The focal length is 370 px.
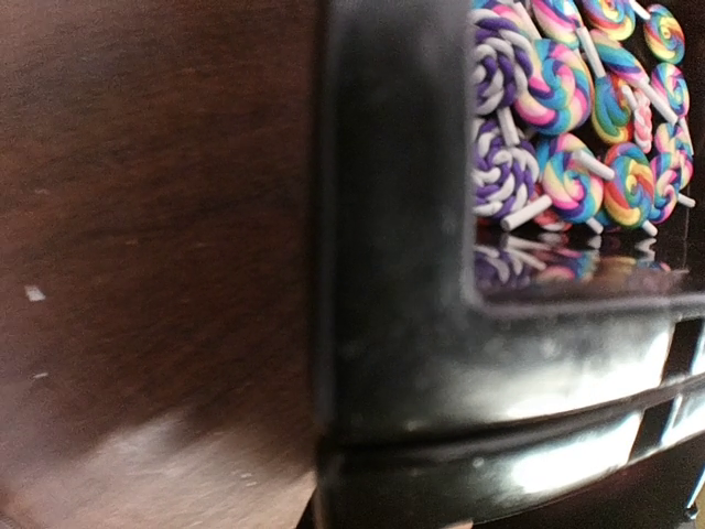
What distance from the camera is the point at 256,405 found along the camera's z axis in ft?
0.381

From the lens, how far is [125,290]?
3.18 inches

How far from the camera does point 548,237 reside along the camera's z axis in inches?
3.66

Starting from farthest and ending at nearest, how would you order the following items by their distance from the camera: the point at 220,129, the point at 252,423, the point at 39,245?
the point at 252,423 → the point at 220,129 → the point at 39,245

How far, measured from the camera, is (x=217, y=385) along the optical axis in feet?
0.344

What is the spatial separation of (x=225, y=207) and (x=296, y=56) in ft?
0.161

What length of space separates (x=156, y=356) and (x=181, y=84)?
0.072 meters

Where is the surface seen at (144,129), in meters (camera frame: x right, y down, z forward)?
(-0.052, -0.035, 0.074)

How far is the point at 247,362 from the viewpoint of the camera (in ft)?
0.361

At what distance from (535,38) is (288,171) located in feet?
0.262

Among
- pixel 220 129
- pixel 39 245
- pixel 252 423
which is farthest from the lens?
pixel 252 423

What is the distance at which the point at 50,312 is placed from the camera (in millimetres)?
68

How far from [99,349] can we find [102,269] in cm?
2.1

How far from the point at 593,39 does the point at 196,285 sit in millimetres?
142

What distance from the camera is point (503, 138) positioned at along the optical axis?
0.086 m

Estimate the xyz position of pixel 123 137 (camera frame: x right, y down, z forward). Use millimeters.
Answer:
(-56, -33, 72)

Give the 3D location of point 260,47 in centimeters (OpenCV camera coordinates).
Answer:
(-2.8, -6.3, 8.7)

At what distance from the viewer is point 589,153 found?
0.291ft

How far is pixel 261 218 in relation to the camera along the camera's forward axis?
0.102 metres

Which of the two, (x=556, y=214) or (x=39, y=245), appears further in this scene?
(x=556, y=214)

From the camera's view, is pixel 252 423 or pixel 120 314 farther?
pixel 252 423

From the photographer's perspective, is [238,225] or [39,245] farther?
[238,225]
